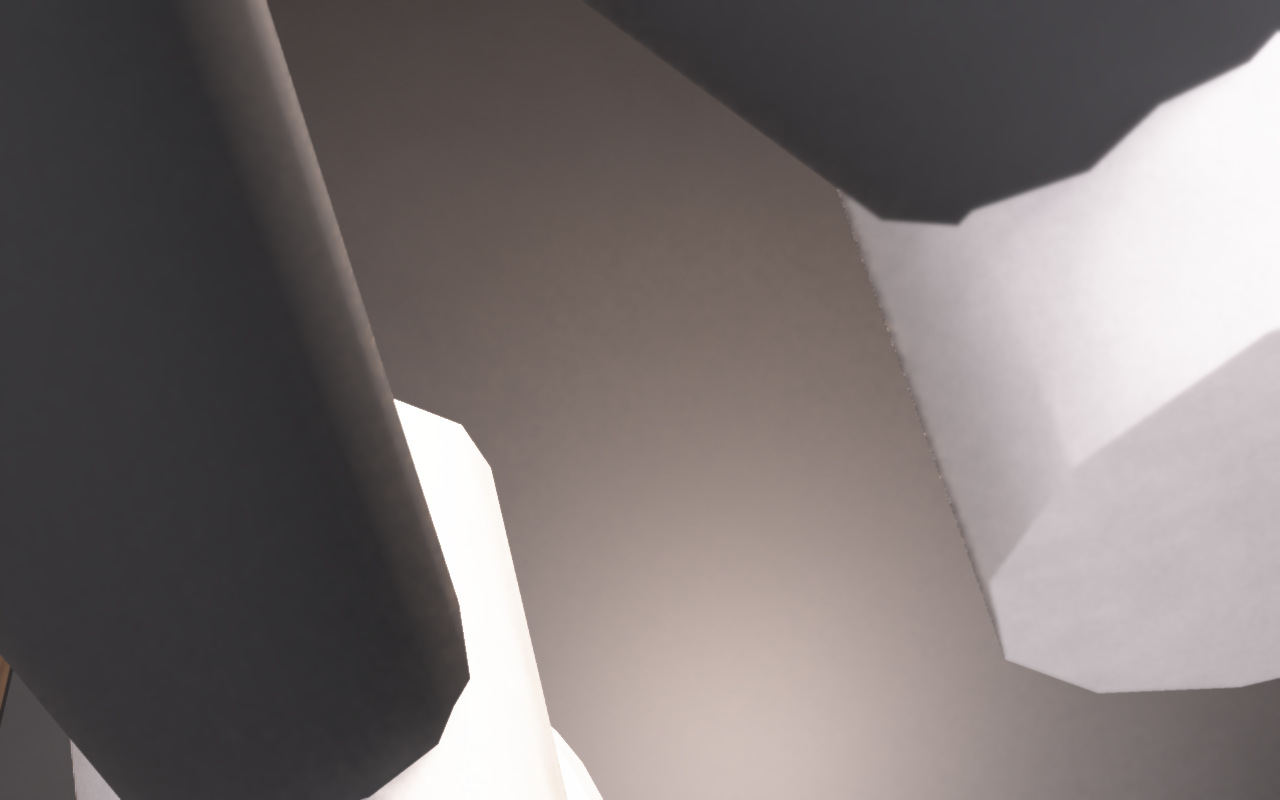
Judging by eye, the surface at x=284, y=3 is 792 mm from the camera.
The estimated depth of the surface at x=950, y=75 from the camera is 196 mm.
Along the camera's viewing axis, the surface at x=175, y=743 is 368 mm out.
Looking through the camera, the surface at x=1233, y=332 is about 191 mm away.
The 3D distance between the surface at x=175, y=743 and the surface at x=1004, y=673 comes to 345 mm.
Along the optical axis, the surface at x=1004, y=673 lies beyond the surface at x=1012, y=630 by 414 mm.
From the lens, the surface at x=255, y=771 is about 383 mm away.
